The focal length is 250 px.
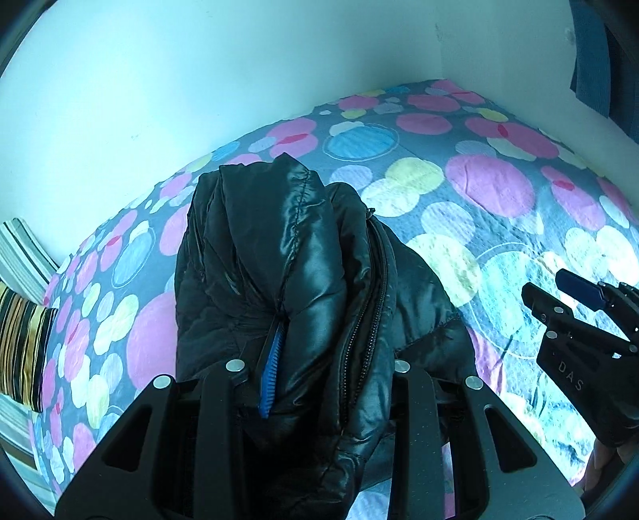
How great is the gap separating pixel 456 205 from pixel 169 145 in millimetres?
785

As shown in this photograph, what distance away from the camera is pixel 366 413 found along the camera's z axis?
0.07m

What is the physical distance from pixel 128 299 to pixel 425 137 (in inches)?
26.95

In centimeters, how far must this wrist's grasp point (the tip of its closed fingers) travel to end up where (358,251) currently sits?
4.4

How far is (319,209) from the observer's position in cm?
11.8

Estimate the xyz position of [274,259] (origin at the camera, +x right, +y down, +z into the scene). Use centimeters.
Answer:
(-2.0, 0.1, 10.4)

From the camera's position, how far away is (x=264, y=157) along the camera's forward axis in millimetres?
529

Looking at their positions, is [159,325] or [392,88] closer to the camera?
[159,325]

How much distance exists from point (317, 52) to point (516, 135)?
596 millimetres

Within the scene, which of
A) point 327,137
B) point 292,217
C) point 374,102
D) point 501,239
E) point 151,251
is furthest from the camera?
point 374,102

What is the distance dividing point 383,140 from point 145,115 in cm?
69.0

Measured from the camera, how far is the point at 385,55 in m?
0.60

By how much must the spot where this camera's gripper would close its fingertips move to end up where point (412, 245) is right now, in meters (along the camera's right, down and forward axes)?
(0.111, -0.050, 0.157)

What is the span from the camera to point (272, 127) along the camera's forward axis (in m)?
0.65

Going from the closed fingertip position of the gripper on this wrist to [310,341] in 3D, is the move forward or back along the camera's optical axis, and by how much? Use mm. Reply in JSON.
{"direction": "back", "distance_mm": 40}

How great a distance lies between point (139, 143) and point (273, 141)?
45.8 cm

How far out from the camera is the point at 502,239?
25.0 cm

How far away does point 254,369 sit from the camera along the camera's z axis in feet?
0.25

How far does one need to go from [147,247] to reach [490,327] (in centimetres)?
62.3

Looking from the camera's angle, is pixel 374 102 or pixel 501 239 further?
pixel 374 102

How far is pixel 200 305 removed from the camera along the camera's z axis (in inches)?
5.27

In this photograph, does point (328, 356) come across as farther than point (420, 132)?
No

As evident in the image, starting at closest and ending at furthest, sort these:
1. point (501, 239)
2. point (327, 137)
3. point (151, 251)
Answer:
point (501, 239), point (151, 251), point (327, 137)

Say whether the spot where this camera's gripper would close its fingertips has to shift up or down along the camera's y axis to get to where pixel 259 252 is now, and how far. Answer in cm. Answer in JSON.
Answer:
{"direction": "up", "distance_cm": 3.7}

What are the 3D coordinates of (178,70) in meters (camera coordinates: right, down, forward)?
(-0.410, -0.534, 0.463)

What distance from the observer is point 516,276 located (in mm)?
216

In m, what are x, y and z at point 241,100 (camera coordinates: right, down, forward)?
(-0.238, -0.466, 0.602)
